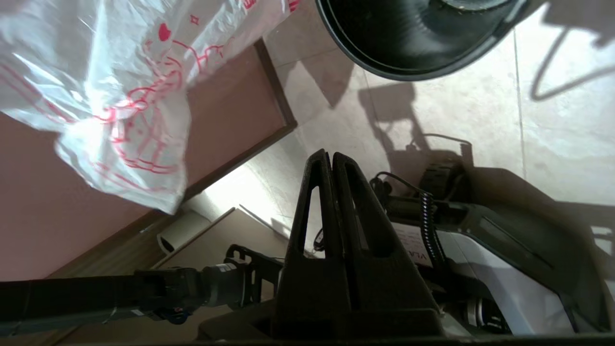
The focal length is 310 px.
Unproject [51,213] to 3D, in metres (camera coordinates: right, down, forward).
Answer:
(-0.461, 0.073, 0.555)

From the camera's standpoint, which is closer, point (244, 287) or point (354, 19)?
point (354, 19)

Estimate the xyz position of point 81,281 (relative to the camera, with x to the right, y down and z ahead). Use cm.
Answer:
(-34.6, 16.8, 47.3)

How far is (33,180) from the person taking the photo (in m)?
0.526

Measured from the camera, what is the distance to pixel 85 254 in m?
0.607

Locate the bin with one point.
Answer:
(409, 43)

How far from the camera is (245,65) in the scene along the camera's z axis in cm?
84.0

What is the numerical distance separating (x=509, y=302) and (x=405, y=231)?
183 millimetres

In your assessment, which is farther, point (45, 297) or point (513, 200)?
point (513, 200)

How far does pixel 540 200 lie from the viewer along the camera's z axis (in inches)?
24.29

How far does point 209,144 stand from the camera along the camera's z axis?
763 mm

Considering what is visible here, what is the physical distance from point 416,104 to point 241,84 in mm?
448

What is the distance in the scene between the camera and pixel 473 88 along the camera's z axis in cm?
58.8

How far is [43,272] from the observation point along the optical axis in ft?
1.875

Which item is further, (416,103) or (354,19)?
(416,103)

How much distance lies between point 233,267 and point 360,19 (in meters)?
0.527

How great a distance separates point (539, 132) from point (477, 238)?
25.7 cm

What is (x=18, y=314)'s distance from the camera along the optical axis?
40.5 centimetres
